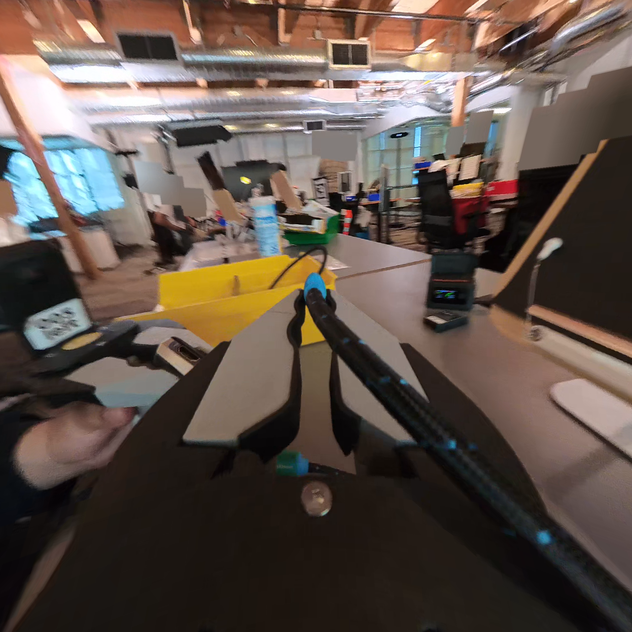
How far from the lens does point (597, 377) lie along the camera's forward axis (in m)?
0.17

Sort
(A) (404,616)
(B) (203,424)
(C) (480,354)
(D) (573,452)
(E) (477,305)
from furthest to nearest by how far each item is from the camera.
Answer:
1. (E) (477,305)
2. (C) (480,354)
3. (D) (573,452)
4. (B) (203,424)
5. (A) (404,616)

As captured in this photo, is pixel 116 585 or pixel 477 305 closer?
pixel 116 585

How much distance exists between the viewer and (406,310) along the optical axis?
48.9 centimetres

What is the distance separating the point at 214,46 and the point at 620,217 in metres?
5.02

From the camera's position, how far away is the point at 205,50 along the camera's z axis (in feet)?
11.32

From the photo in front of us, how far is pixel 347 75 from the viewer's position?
4.16 m

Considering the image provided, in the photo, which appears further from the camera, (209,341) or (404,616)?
(209,341)

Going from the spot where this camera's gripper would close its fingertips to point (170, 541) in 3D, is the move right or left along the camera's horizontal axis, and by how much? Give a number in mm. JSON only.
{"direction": "left", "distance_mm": 24}

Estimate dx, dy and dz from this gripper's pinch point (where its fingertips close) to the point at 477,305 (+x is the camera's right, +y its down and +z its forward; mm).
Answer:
(294, -5, 329)

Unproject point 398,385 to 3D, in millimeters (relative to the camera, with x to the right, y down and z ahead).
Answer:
(22, 18, 71)

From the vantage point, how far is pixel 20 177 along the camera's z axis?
14.000ft

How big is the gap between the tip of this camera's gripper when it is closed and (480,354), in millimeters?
301

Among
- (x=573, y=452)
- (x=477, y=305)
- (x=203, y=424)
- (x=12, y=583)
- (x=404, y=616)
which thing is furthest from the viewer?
(x=477, y=305)

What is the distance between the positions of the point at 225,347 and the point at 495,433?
0.08 m

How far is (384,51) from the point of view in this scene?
421.3cm

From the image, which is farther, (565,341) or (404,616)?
(565,341)

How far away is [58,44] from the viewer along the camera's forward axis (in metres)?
3.02

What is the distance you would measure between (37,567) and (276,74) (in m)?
5.28

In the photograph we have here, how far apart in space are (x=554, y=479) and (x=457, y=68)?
6668mm

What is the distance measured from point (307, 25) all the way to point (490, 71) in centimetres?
340.6

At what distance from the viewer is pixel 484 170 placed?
176.64 inches

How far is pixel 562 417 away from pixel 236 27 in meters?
5.70

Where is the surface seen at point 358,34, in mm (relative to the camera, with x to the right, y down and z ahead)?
(680, -4455, 4195)

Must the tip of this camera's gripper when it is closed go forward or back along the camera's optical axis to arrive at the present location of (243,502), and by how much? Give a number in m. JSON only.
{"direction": "back", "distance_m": 0.104}

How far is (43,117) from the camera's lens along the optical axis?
14.229 feet

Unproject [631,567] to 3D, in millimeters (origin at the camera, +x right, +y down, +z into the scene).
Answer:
(183, 146, 154)
